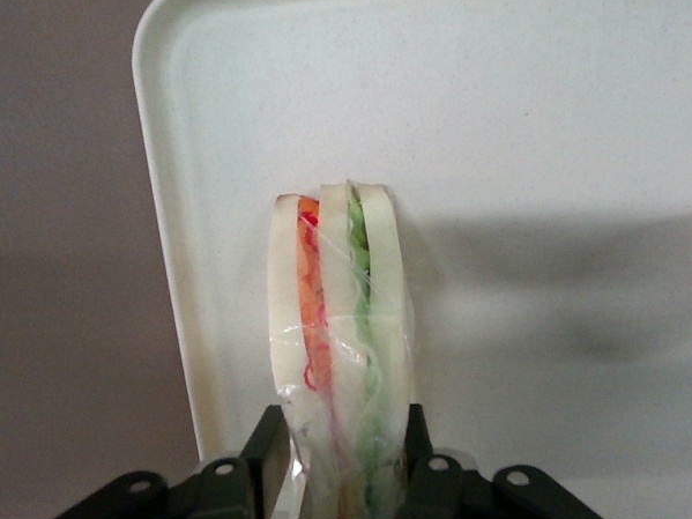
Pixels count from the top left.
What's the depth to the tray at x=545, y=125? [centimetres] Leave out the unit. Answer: 17.1
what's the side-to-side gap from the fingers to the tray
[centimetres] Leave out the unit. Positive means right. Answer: +7.9
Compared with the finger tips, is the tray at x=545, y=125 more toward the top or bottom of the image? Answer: top
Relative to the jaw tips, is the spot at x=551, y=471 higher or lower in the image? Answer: lower
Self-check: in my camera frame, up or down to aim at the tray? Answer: up
